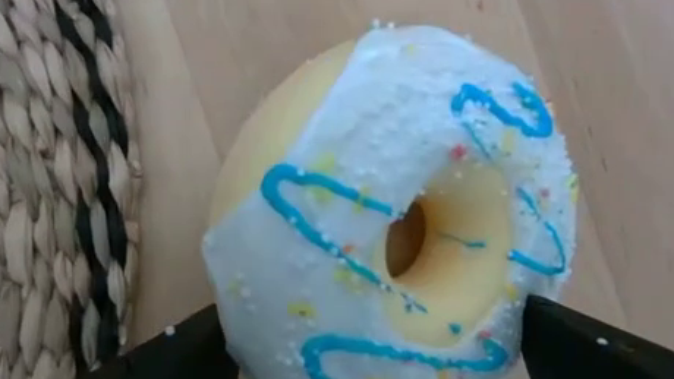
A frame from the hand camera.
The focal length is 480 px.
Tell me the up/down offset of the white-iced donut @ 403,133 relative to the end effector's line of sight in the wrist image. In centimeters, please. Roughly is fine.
up 4 centimeters
